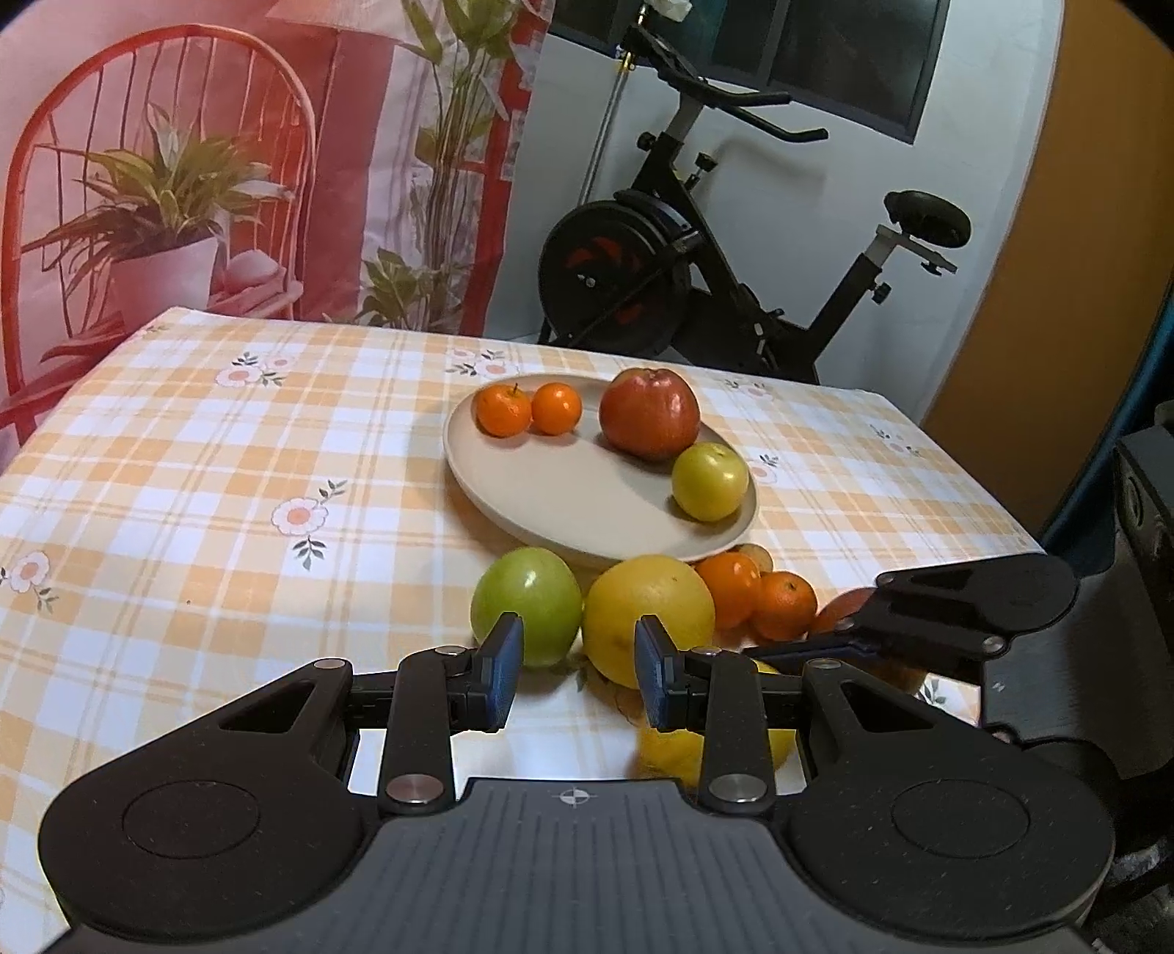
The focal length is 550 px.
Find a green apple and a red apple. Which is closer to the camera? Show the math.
Green apple: at (532, 584), depth ~ 21.1 cm
Red apple: at (650, 415), depth ~ 34.5 cm
Compare the depths: 21.1 < 34.5
Answer: green apple
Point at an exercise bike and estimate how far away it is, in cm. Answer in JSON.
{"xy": [617, 289], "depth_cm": 138.2}
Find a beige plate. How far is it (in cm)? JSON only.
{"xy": [569, 494], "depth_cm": 32.6}
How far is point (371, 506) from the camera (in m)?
0.286
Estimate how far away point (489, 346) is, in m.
0.488
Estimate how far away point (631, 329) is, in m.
1.433
